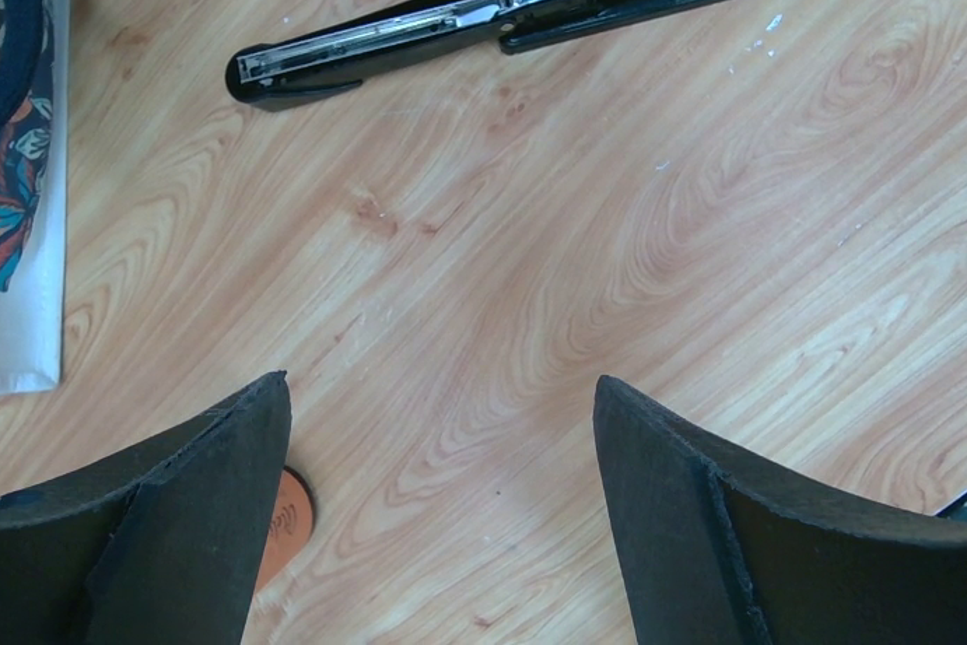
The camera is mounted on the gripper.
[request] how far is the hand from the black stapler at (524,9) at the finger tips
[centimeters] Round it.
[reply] 20 cm
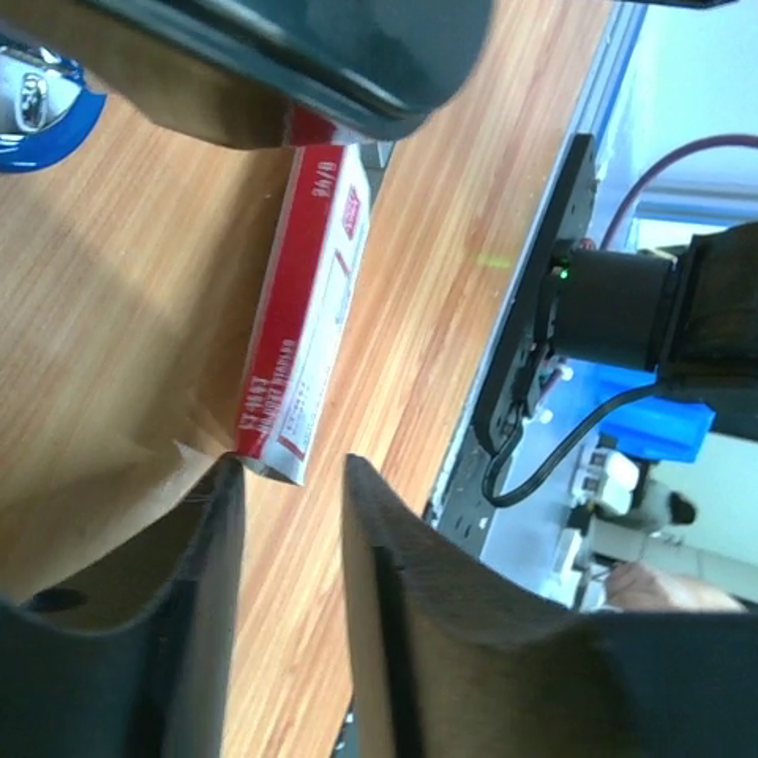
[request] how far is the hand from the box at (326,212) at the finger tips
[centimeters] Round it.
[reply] 5 cm
